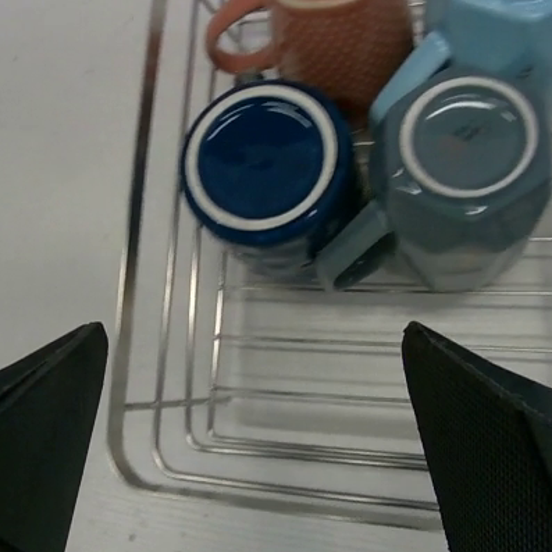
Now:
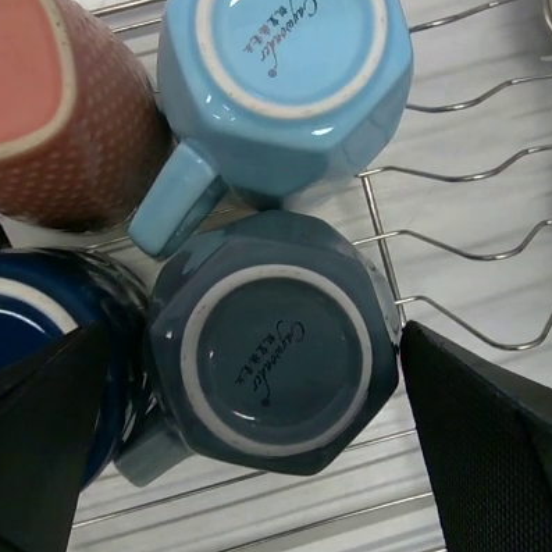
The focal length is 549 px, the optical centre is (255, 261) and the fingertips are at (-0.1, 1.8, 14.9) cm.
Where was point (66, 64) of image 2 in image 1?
out of view
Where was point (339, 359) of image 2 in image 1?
[509, 148]
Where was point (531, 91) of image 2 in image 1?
out of view
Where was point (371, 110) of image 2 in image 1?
out of view
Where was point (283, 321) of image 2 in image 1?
[476, 120]
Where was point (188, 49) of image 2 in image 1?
out of view
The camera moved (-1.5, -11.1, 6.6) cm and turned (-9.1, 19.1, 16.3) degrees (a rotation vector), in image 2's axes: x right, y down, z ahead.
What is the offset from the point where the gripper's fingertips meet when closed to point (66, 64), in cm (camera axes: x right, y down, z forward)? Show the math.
In image 1: out of view, so can't triangulate
Depth by eye ≈ 14.1 cm
Right of the camera = (x − centre x) × depth / focal length = (66 − 255) × 14.1 / 549 = -4.9 cm
Down from the camera = (y − centre y) × depth / focal length = (64 − 261) × 14.1 / 549 = -5.1 cm
Offset = (right, down, depth) − fingertips = (-4.9, -5.1, 14.1) − (-0.1, 1.8, 14.9) = (-4.8, -6.9, -0.8) cm
Would closing now pinch that exact spot? no
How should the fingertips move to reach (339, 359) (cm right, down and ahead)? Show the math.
In image 1: (509, 148)
Lens distortion: small
With the camera's turn undone = (509, 148) rotated by (9.1, -19.1, -16.3) degrees = (268, 26)
Parallax in y = 26 − 359 = -333 px
Pixels from centre = 26 − 261 = -235 px
Depth = (focal length × move down − pixels from centre × move ahead) / parallax = (549 × (-11.1) − (-235) × 6.6) / (-333) = (-6093.9 − (-1551)) / (-333) = -4542.9 / (-333) = 13.6 cm
Right of the camera = (x − centre x) × depth / focal length = (339 − 255) × 13.6 / 549 = 2.1 cm
Down from the camera = (y − centre y) × depth / focal length = (359 − 261) × 13.6 / 549 = 2.4 cm
Offset = (right, down, depth) − fingertips = (2.1, 2.4, 13.6) − (-0.1, 1.8, 14.9) = (2.2, 0.6, -1.3) cm
Would closing now pinch that exact spot? maybe
